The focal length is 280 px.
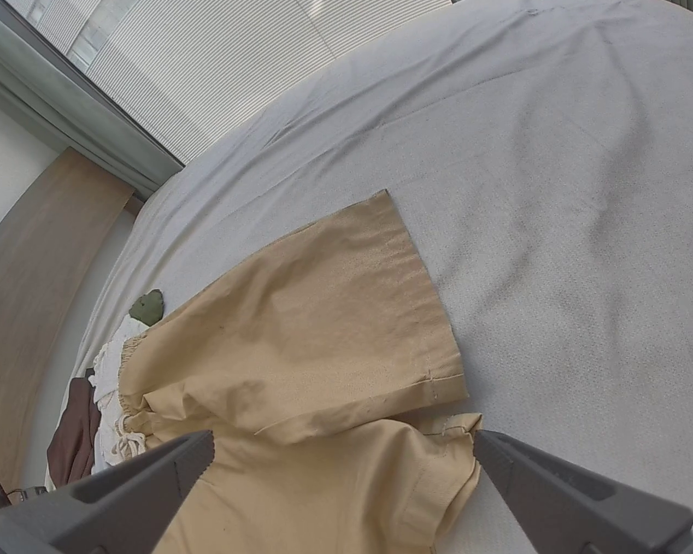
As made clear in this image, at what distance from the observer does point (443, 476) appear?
0.110 metres

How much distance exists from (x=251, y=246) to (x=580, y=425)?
40.8 centimetres

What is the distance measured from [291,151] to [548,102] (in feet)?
1.375

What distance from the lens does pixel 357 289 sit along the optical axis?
0.813 feet

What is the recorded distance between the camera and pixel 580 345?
5.48 inches

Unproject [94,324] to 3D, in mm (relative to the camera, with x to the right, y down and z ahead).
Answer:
(-802, 140, 704)

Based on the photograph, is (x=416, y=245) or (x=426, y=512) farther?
(x=416, y=245)

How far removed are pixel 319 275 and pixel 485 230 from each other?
158 mm

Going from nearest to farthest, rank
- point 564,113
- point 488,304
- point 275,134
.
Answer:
1. point 488,304
2. point 564,113
3. point 275,134

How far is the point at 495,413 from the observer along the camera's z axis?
0.147m

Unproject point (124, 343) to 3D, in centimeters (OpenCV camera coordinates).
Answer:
(-37.3, 10.7, 39.1)

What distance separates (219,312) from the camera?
30.6 centimetres

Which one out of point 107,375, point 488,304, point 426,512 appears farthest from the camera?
point 107,375

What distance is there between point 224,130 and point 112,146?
1.633 feet

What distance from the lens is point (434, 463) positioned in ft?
0.384

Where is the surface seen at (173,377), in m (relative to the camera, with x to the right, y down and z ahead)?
(-0.210, 0.119, 0.296)

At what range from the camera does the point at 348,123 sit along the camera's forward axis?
44.9cm

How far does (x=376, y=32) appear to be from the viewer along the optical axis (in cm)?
86.4

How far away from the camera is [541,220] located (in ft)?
0.644

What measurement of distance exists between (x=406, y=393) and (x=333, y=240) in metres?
0.180

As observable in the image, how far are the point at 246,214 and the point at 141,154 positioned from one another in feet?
3.265

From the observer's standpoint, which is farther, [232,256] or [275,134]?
[275,134]

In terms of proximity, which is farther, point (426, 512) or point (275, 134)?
point (275, 134)
